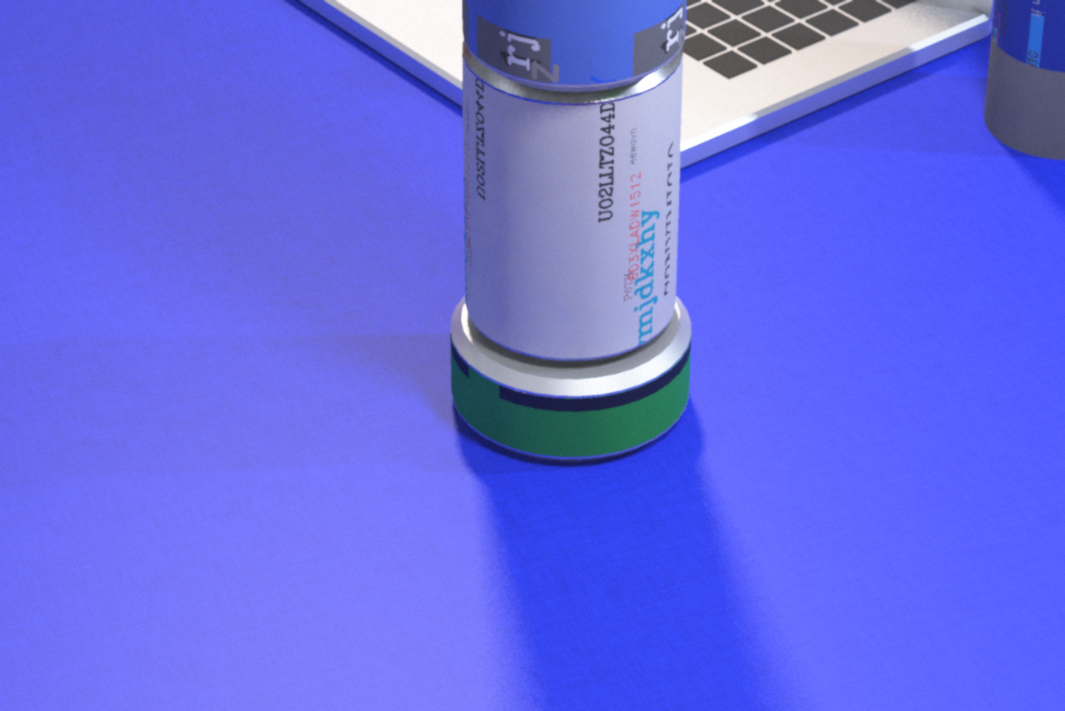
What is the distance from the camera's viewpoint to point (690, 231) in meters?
1.250

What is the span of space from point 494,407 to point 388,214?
0.163m

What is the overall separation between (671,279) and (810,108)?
22.2cm

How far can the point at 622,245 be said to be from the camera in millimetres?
1088

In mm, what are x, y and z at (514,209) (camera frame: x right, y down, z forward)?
(-6, -49, 1082)

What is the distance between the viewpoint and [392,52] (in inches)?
53.25

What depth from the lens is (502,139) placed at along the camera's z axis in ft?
3.509

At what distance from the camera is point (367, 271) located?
4.025 ft

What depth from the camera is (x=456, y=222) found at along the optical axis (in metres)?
1.255

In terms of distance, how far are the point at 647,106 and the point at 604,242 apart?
0.051m

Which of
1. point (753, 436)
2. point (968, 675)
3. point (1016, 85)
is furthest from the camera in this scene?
point (1016, 85)

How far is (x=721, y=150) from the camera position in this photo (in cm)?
129.6

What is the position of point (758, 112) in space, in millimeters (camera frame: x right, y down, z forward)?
(91, -98, 1302)

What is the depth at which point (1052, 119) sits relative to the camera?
1284mm

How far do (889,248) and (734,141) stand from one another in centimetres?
9.2

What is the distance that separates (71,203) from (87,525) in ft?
0.680

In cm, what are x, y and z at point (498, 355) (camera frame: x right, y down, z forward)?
(-1.2, 0.0, 112.0)

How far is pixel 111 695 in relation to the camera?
1026 millimetres

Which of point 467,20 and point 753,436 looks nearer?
point 467,20

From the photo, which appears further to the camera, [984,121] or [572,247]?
[984,121]

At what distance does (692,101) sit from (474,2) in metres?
0.273

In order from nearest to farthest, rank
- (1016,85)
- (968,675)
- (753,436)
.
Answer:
(968,675)
(753,436)
(1016,85)
